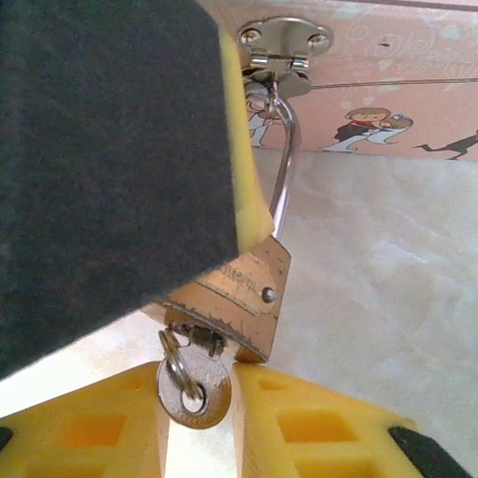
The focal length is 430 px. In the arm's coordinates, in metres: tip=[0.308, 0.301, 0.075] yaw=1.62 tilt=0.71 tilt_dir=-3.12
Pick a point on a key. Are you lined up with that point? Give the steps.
Key: pixel (194, 390)
Where the gripper would land, going straight down: (202, 383)
Gap right in the image ≈ -0.002 m
Gap up in the image ≈ 0.001 m
Image right, in the arm's axes = (cos(yaw), sin(yaw)) = (cos(1.62), sin(1.62)) = (-0.049, 0.999)
Image up, in the arm's axes = (-sin(yaw), cos(yaw)) = (-0.999, -0.049)
Move = gap right × image right + gap up × image up = -0.002 × (-0.049, 0.999) + 0.001 × (-0.999, -0.049) = (-0.001, -0.002) m
Target = tip + move = (0.308, 0.301) + (-0.001, -0.002) = (0.307, 0.299) m
Length of the move = √((-0.001)² + (-0.002)²) = 0.002 m
Lined up (within 0.02 m)? 0.002 < 0.02, so yes
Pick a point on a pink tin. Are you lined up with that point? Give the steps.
Pink tin: pixel (427, 75)
Where the gripper would land, going straight down: (202, 383)
Gap right in the image ≈ 0.063 m
Gap up in the image ≈ 0.080 m
Image right, in the arm's axes = (cos(yaw), sin(yaw)) = (cos(1.62), sin(1.62)) = (-0.049, 0.999)
Image up, in the arm's axes = (-sin(yaw), cos(yaw)) = (-0.999, -0.049)
Move = gap right × image right + gap up × image up = 0.063 × (-0.049, 0.999) + 0.080 × (-0.999, -0.049) = (-0.083, 0.059) m
Target = tip + move = (0.308, 0.301) + (-0.083, 0.059) = (0.225, 0.360) m
Length of the move = √((-0.083)² + 0.059²) = 0.102 m
Lined up (within 0.02 m)? 0.102 ≥ 0.02, so no
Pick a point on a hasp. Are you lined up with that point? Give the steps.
Hasp: pixel (285, 40)
Where the gripper would land, going straight down: (202, 383)
Gap right in the image ≈ 0.021 m
Gap up in the image ≈ 0.080 m
Image right, in the arm's axes = (cos(yaw), sin(yaw)) = (cos(1.62), sin(1.62)) = (-0.049, 0.999)
Image up, in the arm's axes = (-sin(yaw), cos(yaw)) = (-0.999, -0.049)
Move = gap right × image right + gap up × image up = 0.021 × (-0.049, 0.999) + 0.080 × (-0.999, -0.049) = (-0.081, 0.017) m
Target = tip + move = (0.308, 0.301) + (-0.081, 0.017) = (0.227, 0.318) m
Length of the move = √((-0.081)² + 0.017²) = 0.083 m
Lined up (within 0.02 m)? 0.083 ≥ 0.02, so no
